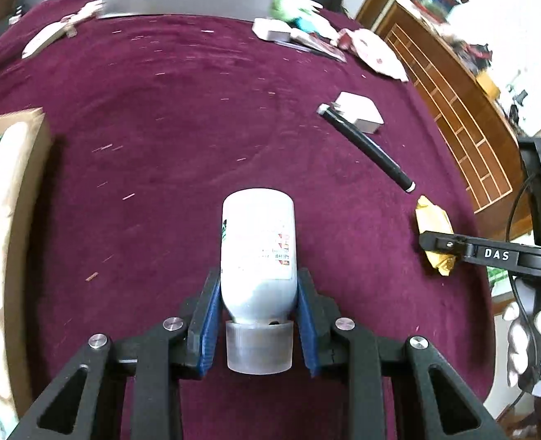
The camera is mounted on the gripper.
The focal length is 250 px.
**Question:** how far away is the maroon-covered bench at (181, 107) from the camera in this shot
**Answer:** The estimated depth of the maroon-covered bench at (181, 107) from the camera is 21.6 centimetres.

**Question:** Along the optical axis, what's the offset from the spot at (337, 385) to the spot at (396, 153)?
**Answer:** With the spot at (337, 385) set to zero depth, the spot at (396, 153) sits at 13.1 centimetres.

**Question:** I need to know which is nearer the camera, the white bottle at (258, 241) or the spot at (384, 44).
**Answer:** Between the white bottle at (258, 241) and the spot at (384, 44), the lens is nearest to the white bottle at (258, 241).

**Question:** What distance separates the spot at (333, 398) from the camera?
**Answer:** The estimated depth of the spot at (333, 398) from the camera is 15.7 centimetres.

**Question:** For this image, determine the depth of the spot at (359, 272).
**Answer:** The range from the camera to the spot at (359, 272) is 20.7 centimetres.

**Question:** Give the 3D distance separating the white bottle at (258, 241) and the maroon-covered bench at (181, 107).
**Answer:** Between the white bottle at (258, 241) and the maroon-covered bench at (181, 107), the distance is 18.6 centimetres.

